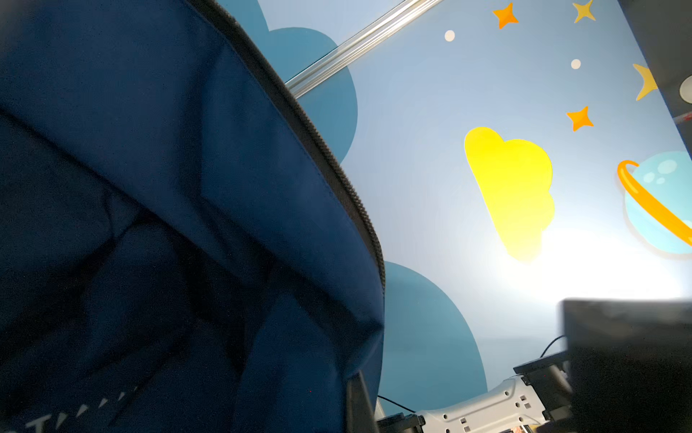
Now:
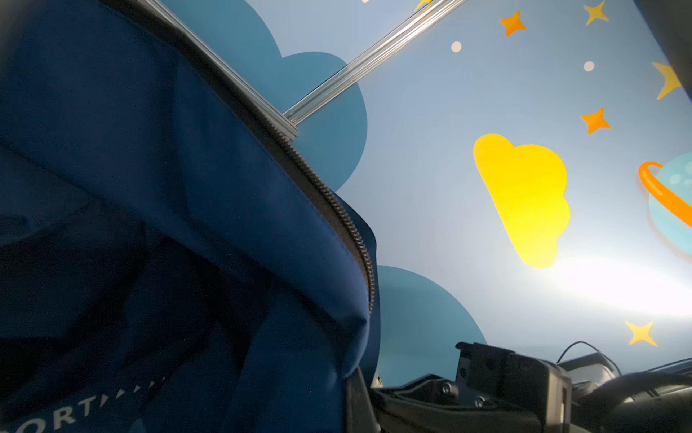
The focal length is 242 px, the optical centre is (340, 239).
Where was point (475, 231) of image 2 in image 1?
[463, 223]
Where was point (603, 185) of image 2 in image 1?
[584, 181]
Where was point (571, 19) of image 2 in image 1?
[561, 15]
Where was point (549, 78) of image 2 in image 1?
[538, 73]
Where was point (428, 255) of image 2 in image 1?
[417, 247]
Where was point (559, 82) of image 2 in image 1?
[548, 78]
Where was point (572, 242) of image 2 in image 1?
[554, 236]
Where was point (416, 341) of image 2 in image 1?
[404, 334]
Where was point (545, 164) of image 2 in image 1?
[532, 159]
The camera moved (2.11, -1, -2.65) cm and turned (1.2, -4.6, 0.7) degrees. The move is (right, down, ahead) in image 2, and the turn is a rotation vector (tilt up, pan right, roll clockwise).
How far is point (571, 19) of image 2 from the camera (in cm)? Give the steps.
Match in image 1: (561, 15)
Lens distortion: small, but non-square pixels can throw off triangulation
Depth: about 58.1 cm
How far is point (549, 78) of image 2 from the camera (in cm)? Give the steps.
Match in image 1: (538, 73)
Lens distortion: small, but non-square pixels can throw off triangulation
Depth: about 60.0 cm
